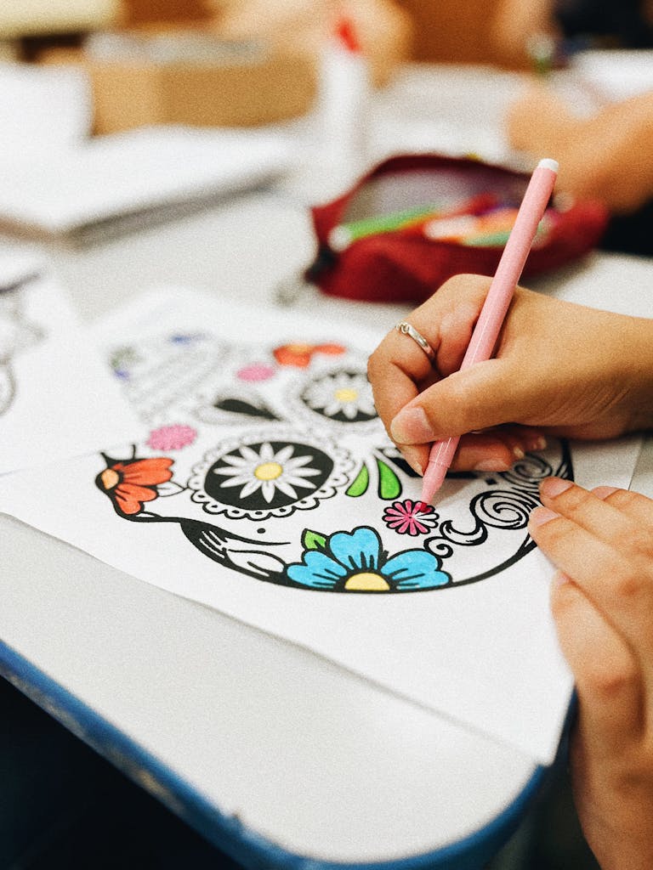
Work out how long the pink colored pencil at (497, 305) is.
6.0in
Set the gripper width for the pink colored pencil at (497, 305): how wide is it?
0.4in
Work out how far the pink colored pencil at (497, 305) is from the camera's viewpoint.
15.4in
